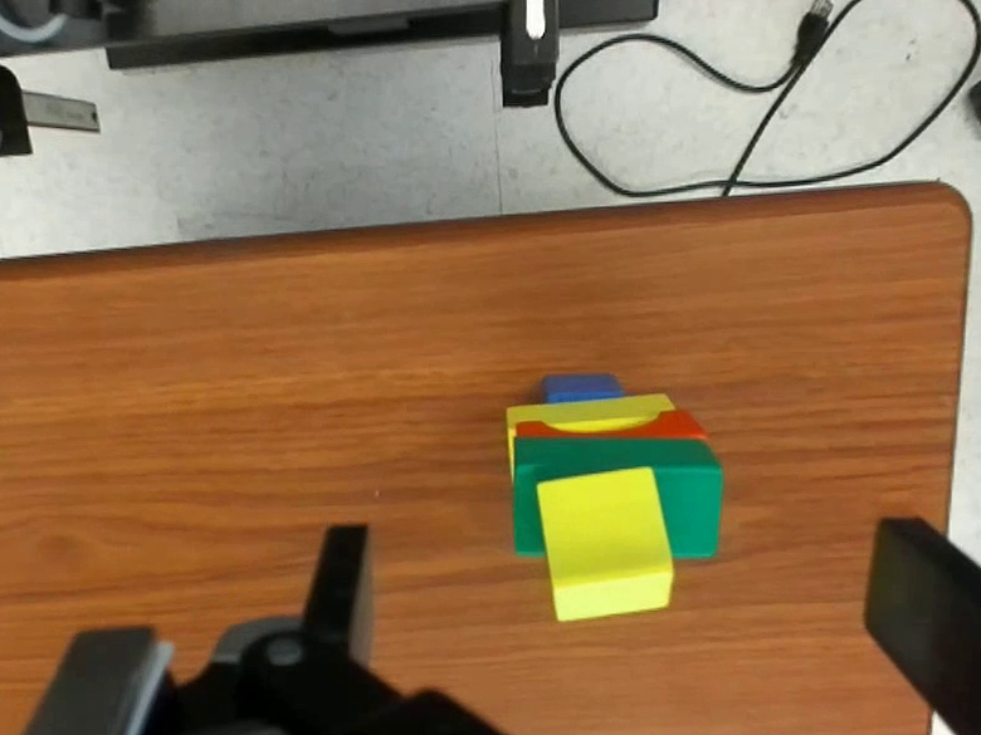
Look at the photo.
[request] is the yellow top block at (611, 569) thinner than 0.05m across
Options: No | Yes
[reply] Yes
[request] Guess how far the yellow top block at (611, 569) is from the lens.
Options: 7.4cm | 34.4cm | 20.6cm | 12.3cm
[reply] 20.6cm
